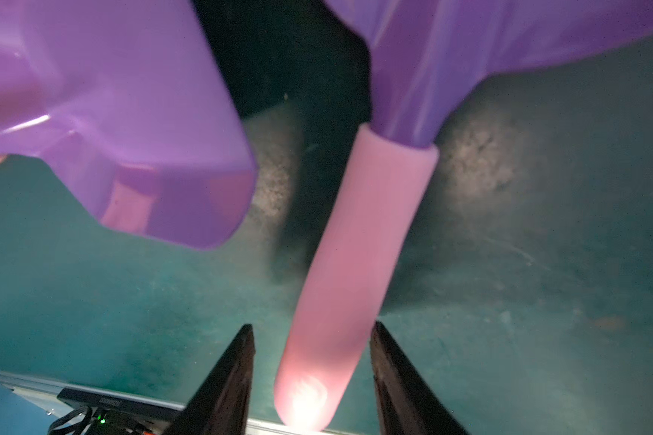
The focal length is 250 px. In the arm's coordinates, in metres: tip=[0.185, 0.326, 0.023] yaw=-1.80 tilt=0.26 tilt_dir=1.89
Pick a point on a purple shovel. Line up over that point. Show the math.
Purple shovel: at (555, 29)
Going straight down, the gripper lands at: (308, 344)
Error right in the picture ≈ 0.043 m
Error up in the picture ≈ 0.094 m
Picture right, in the arm's axes = (cos(yaw), sin(yaw)) = (cos(-1.80), sin(-1.80)) = (-0.227, -0.974)
Picture up, in the arm's axes = (-sin(yaw), cos(yaw)) = (0.974, -0.227)
Move = error right × picture right + error up × picture up = 0.043 × (-0.227, -0.974) + 0.094 × (0.974, -0.227) = (0.082, -0.063) m
Target = tip + move = (0.185, 0.326) + (0.082, -0.063) = (0.267, 0.263) m
Length of the move = √(0.082² + (-0.063)²) = 0.103 m
Already lined up (within 0.02 m)? 0.103 ≥ 0.02, so no
